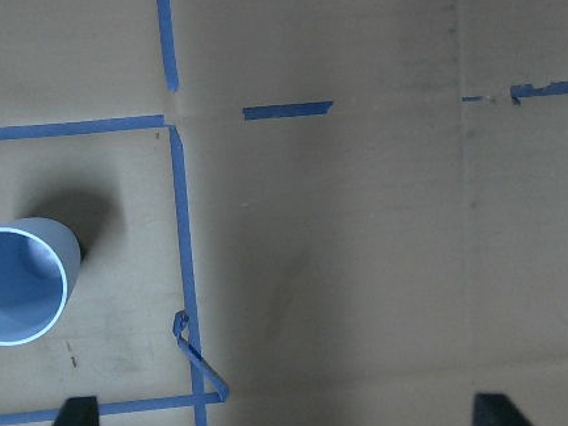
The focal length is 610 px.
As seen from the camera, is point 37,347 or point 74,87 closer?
point 74,87

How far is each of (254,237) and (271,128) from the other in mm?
92

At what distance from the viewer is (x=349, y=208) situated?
20.24 inches

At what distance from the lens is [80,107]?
472 millimetres

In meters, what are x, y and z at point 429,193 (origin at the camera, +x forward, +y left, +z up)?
(0.520, -0.122, 0.016)

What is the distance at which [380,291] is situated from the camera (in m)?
0.531

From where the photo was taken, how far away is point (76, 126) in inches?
18.69

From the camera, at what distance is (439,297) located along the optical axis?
0.538m

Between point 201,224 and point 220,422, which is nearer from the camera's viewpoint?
point 201,224

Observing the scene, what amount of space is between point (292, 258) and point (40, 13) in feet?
0.926

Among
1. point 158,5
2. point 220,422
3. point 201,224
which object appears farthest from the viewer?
point 220,422

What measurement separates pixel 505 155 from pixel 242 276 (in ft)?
0.798

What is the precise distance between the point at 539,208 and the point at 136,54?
0.362 m

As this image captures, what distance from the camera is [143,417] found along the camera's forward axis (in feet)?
1.724

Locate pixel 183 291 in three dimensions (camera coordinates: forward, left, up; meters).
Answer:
(0.510, 0.084, -0.066)

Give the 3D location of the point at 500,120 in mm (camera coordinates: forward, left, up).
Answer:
(516, -180, 78)

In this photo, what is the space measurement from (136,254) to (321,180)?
16.5 cm

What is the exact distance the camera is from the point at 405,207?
0.520 meters

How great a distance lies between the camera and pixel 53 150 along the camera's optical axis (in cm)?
47.6

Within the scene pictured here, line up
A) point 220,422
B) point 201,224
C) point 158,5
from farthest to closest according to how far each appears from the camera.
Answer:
1. point 220,422
2. point 201,224
3. point 158,5

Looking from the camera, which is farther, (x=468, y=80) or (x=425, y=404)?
(x=425, y=404)

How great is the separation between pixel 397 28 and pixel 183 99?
0.183 metres

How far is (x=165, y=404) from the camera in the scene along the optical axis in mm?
526
